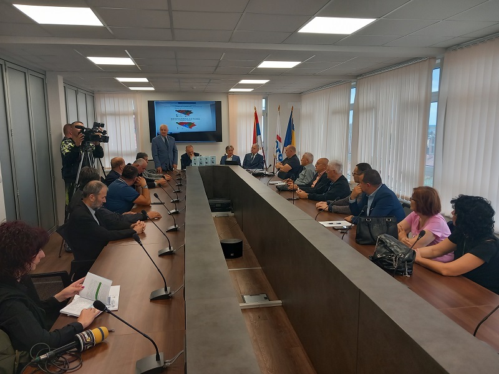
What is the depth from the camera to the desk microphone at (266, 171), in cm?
674.1
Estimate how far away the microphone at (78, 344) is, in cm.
168.8
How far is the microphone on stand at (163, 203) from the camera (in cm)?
435.9
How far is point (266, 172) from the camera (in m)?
6.68
